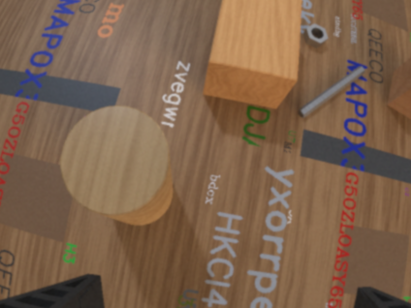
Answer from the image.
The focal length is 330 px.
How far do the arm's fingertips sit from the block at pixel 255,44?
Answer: 11.0cm
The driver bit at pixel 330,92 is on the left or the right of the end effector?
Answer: Right
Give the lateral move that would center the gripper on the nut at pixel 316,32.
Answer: 5.3cm to the right
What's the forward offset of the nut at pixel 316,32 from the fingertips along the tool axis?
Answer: 10.5cm
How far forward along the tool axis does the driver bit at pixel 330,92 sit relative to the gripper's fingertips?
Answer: 8.8cm
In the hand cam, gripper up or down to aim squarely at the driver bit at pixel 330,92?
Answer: Up
